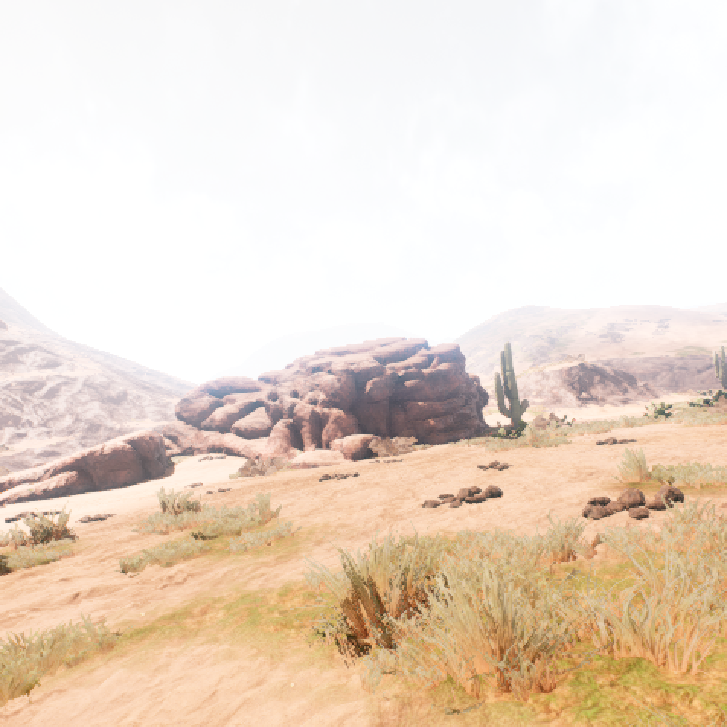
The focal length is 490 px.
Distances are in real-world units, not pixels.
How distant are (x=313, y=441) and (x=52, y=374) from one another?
4388cm

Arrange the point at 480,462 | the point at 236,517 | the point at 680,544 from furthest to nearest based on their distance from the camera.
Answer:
the point at 480,462
the point at 236,517
the point at 680,544

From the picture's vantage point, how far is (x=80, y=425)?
42.5 m

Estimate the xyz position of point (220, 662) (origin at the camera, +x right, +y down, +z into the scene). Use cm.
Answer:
(-58, 123, 194)

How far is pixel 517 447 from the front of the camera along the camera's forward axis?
32.8 ft

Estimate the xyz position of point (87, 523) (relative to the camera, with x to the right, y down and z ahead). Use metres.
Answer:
(-4.11, 2.43, 7.34)

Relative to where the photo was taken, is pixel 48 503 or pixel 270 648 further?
pixel 48 503

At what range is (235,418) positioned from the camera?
17.9 metres

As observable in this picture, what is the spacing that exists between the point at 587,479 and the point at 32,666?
4833 mm

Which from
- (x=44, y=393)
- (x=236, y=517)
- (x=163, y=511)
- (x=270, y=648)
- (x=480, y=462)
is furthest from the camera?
(x=44, y=393)

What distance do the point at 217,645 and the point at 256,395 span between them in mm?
17932

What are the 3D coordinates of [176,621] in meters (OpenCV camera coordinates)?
(-0.98, 1.36, 2.52)

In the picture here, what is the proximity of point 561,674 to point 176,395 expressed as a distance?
65312mm

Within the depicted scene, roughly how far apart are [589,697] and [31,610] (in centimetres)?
334

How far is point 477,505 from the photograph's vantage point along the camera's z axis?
445 centimetres

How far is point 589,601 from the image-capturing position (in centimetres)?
173

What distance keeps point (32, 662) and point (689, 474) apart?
5.11 metres

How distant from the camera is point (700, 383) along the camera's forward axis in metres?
46.9

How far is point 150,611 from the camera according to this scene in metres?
2.74

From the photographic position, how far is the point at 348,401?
16.0 m

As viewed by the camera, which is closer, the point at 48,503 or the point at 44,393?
the point at 48,503

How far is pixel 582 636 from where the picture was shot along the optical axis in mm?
1711

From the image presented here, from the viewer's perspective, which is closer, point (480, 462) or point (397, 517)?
point (397, 517)
